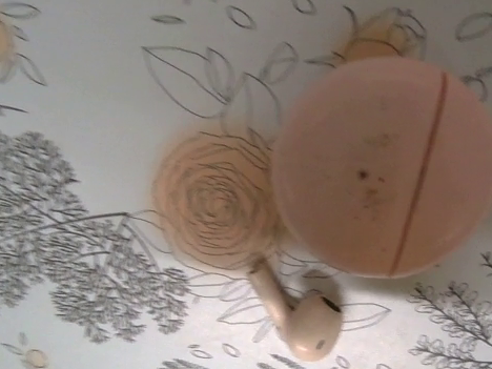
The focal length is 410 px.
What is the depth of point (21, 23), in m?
0.11
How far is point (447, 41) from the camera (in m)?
0.09
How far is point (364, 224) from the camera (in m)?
0.09
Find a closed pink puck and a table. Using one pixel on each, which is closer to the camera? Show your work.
Closed pink puck: pixel (386, 166), depth ≈ 8.4 cm
Table: pixel (76, 88), depth ≈ 11.3 cm
Comparison: 8.4 < 11.3
Answer: closed pink puck
